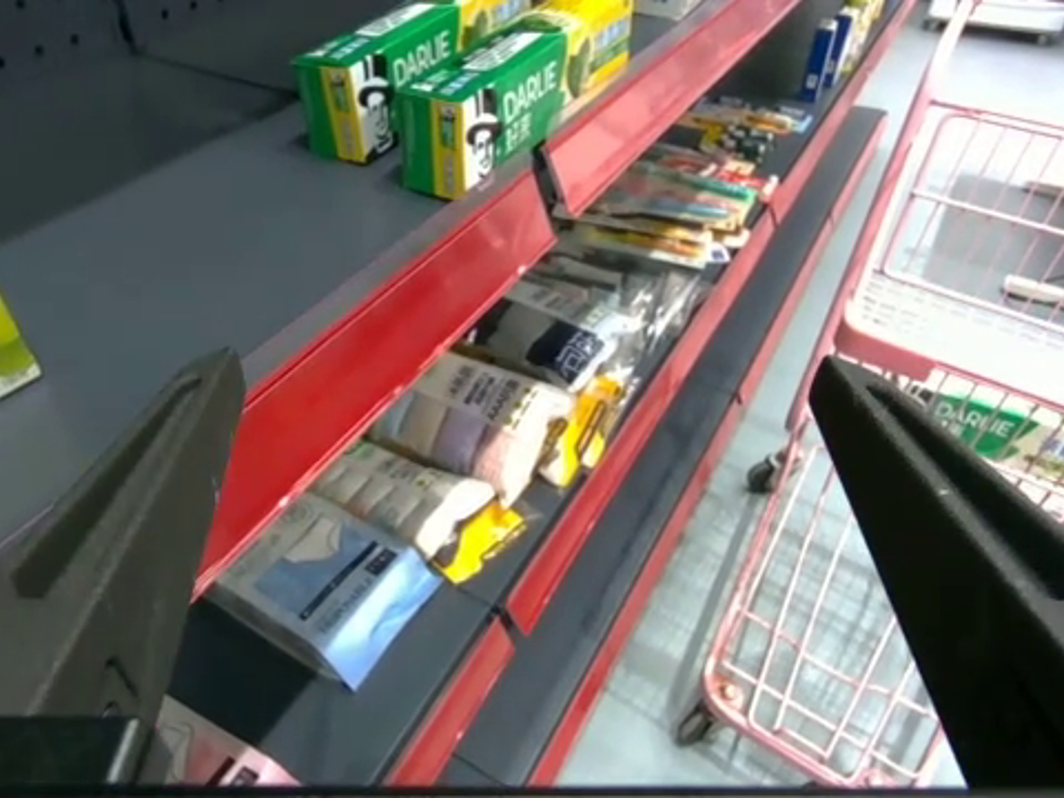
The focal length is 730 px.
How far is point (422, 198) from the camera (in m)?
0.314
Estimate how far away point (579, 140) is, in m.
0.375
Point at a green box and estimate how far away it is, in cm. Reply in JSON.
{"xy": [353, 74], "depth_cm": 31.2}
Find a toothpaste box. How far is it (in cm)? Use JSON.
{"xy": [482, 109], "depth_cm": 29.2}
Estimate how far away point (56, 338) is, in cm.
24.6
